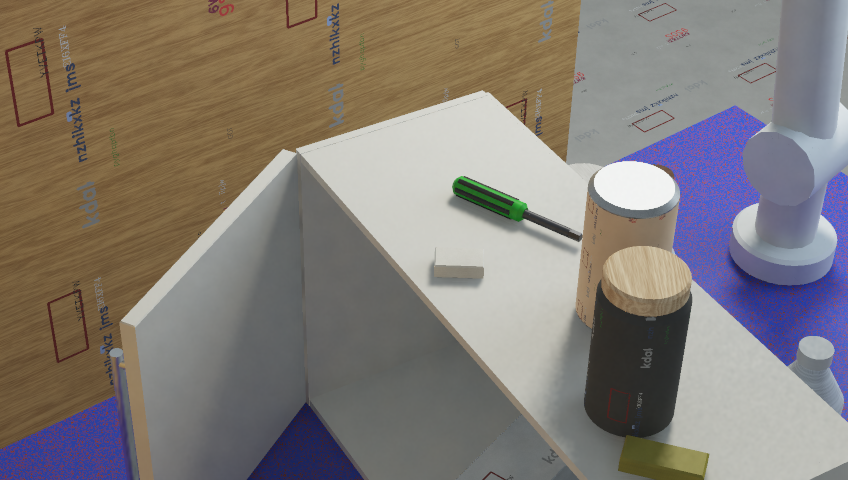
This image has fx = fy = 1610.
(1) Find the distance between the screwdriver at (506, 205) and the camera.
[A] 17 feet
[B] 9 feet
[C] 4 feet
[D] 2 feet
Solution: C
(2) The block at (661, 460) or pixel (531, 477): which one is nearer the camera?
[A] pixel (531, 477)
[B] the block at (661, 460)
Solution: B
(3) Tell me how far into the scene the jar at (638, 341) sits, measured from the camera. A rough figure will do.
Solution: 3 feet
